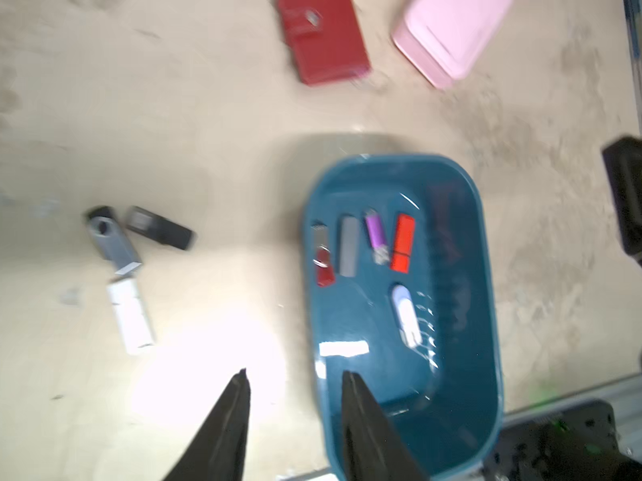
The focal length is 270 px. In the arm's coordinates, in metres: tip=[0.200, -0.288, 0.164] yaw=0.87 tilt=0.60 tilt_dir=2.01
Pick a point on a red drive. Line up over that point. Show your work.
Red drive: pixel (322, 32)
Where the gripper would land: (257, 308)
Error right in the image ~ 0.056 m
Error up in the image ~ 0.234 m
Image right, in the arm's axes = (cos(yaw), sin(yaw)) = (cos(0.87), sin(0.87)) = (0.645, 0.764)
Image up, in the arm's axes = (-sin(yaw), cos(yaw)) = (-0.764, 0.645)
Move = error right * image right + error up * image up = 0.056 * (0.645, 0.764) + 0.234 * (-0.764, 0.645) = (-0.143, 0.194) m
Target = tip + move = (0.200, -0.288) + (-0.143, 0.194) = (0.057, -0.094) m
Distance to move = sqrt((-0.143)**2 + 0.194**2) = 0.241 m
Lined up before moving (within 0.02 m)? 0.241 >= 0.02, so no
